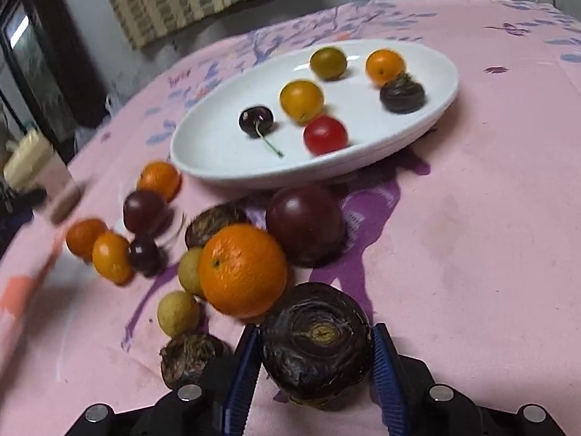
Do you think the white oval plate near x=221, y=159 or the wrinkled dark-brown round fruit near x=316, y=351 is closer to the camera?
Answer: The wrinkled dark-brown round fruit.
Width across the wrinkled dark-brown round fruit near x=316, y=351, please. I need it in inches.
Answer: 1.6 in.
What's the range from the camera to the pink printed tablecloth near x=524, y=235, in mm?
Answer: 140 mm.
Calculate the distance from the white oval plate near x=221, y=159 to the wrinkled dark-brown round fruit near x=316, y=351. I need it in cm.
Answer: 20.6 cm.
